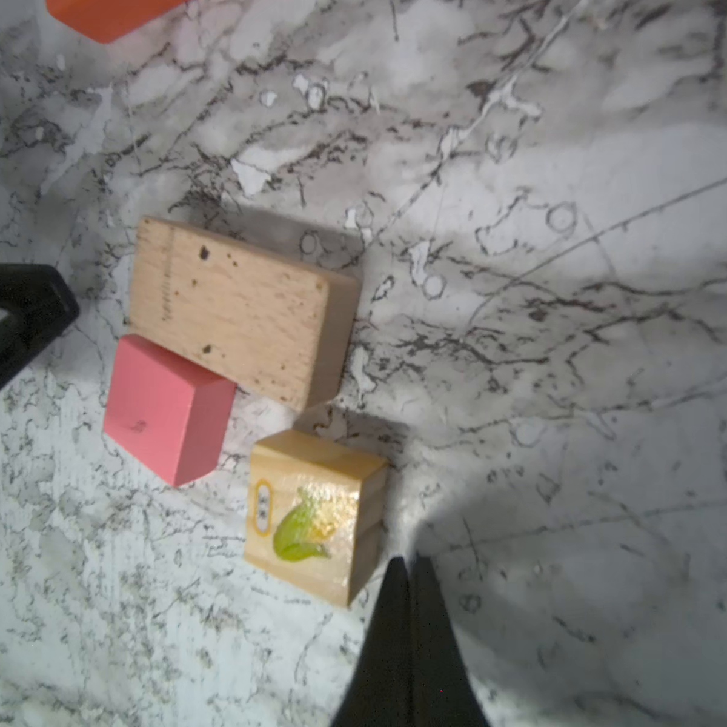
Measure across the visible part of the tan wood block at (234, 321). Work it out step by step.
True size ≈ 3.0 cm
Opposite edges: (218, 373), (258, 248)
Apparent size = √((258 − 218)² + (373 − 248)²) = 131 px
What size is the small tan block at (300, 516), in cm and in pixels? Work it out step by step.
True size ≈ 3.2 cm
Opposite edges: (248, 512), (381, 524)
Apparent size = √((381 − 248)² + (524 − 512)²) = 134 px
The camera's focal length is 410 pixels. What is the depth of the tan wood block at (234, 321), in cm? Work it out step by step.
Depth = focal length × true size / apparent size = 410 × 3.0 / 131 = 9.4 cm
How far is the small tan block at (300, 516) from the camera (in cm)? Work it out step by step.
Depth = focal length × true size / apparent size = 410 × 3.2 / 134 = 9.8 cm
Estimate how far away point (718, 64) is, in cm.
6.8
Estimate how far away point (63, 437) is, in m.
0.149
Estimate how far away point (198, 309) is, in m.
0.098
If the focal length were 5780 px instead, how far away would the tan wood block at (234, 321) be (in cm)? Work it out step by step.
Depth = focal length × true size / apparent size = 5780 × 3.0 / 131 = 132.4 cm
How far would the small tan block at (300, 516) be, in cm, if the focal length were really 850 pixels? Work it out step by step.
Depth = focal length × true size / apparent size = 850 × 3.2 / 134 = 20.3 cm
